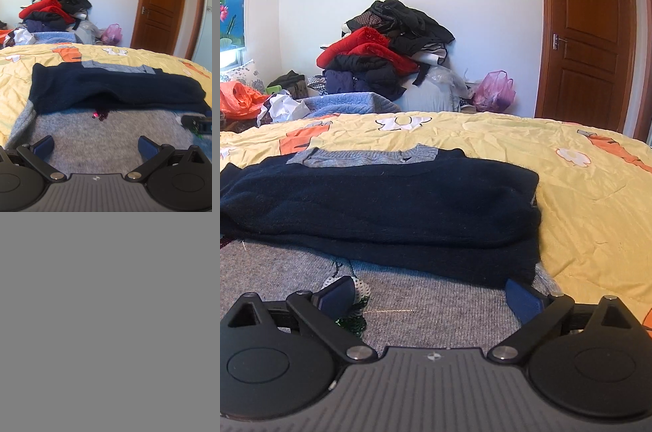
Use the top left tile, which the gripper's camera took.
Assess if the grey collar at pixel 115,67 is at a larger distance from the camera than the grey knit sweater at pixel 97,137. yes
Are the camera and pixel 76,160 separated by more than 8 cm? yes
